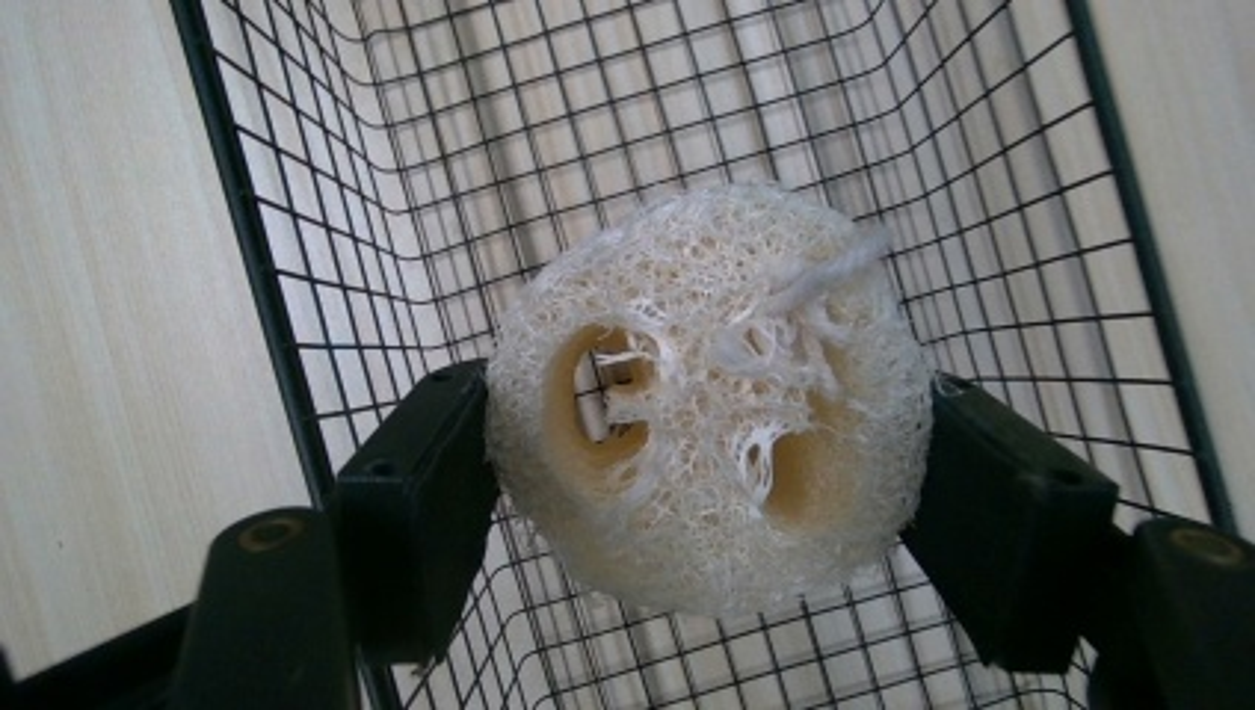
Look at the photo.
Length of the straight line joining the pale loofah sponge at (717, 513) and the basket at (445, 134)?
Estimated: 15.1 cm.
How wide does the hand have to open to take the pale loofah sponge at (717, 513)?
Maybe 5.4 cm.
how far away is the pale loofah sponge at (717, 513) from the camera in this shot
Close to 7.7 cm.
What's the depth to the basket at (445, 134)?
Close to 18.6 cm.
